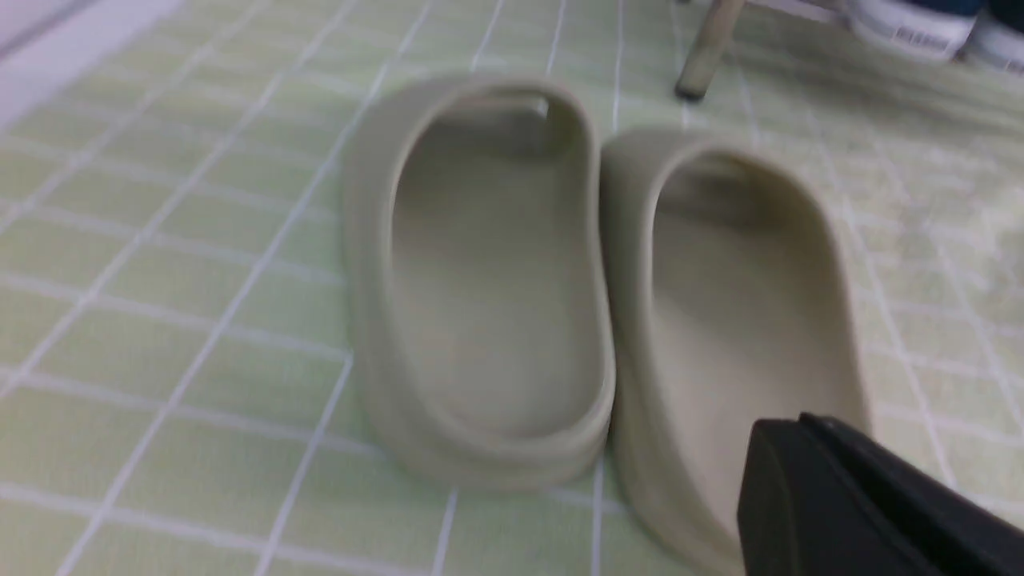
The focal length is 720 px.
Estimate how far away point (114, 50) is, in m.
0.384
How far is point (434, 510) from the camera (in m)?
0.225
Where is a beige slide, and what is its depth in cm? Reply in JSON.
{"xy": [726, 285], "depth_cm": 32.1}
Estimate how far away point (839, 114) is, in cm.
53.5
